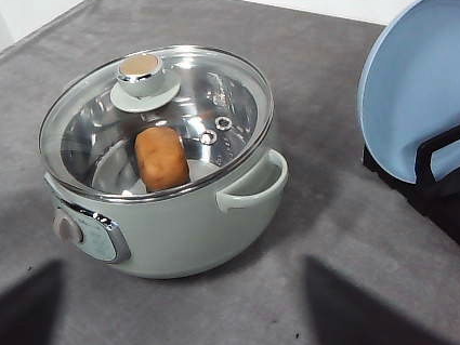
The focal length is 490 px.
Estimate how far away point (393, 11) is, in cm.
76.7
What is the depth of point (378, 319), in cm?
9.1
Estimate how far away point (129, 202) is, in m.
0.413
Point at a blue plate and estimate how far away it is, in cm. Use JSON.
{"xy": [443, 65], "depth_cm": 50.2}
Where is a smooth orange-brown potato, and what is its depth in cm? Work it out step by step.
Location: (163, 168)
Endpoints: (137, 163), (183, 152)
Size in pixels = √((183 − 137)² + (163 − 152)²) = 47 px
Actual size ≈ 4.9 cm
Distance from the camera = focal length × actual size ÷ size in pixels = 490 × 4.9 ÷ 47 = 51.1 cm
